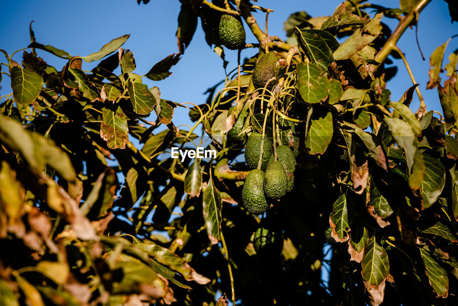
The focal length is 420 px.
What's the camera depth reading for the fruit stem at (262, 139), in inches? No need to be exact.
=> 35 inches.
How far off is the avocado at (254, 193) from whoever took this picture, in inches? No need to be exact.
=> 35 inches.
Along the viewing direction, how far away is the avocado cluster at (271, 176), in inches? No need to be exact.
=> 33 inches.
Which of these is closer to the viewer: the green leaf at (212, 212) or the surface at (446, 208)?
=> The surface at (446, 208).
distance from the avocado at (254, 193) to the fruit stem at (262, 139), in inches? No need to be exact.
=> 5 inches.
